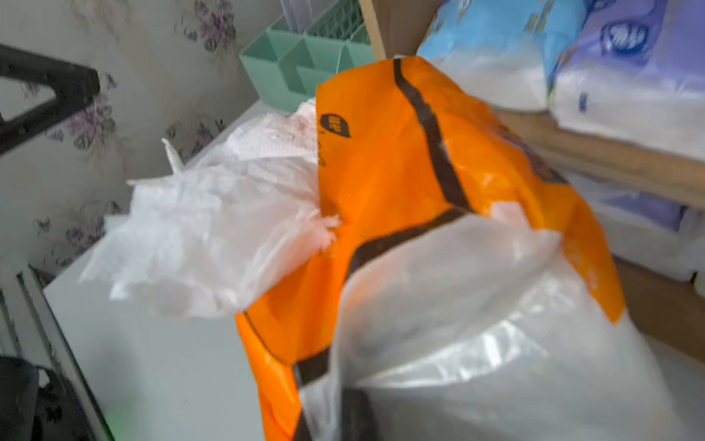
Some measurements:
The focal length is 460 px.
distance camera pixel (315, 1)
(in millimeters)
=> The depth of pixel (315, 1) is 652 mm.
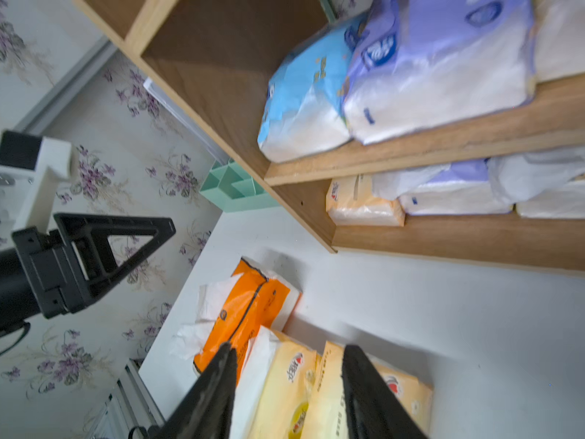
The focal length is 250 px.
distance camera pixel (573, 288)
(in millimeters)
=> The depth of pixel (573, 288) is 219 mm.
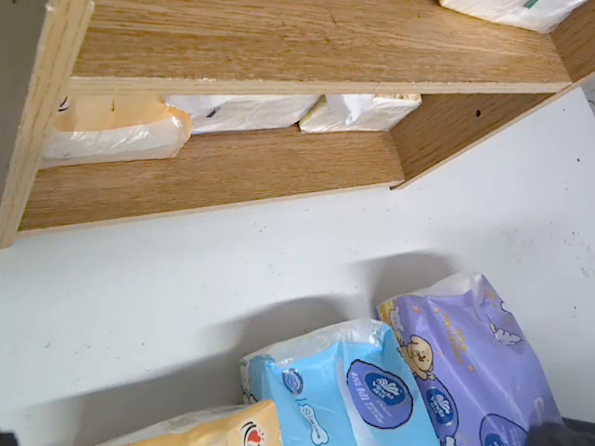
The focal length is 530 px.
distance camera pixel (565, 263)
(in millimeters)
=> The depth of pixel (565, 263) is 573 mm.
